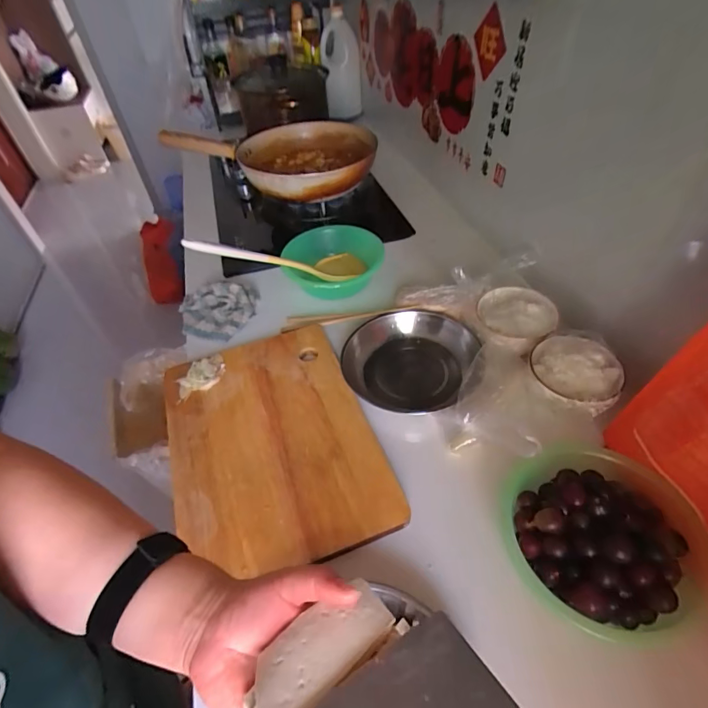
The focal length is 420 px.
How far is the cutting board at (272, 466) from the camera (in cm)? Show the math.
Edges: (235, 346), (308, 564)
Actual span: about 30.3 cm
Span in the image = sqrt((308 - 235)^2 + (564 - 346)^2) = 230 px
Depth = focal length * actual span / span in the image = 420 * 30.3 / 230 = 55.3 cm
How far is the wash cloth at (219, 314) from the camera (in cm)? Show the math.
Edges: (179, 309), (256, 309)
Actual span: about 13.6 cm
Span in the image = 256 - 179 = 77 px
Depth = focal length * actual span / span in the image = 420 * 13.6 / 77 = 74.2 cm
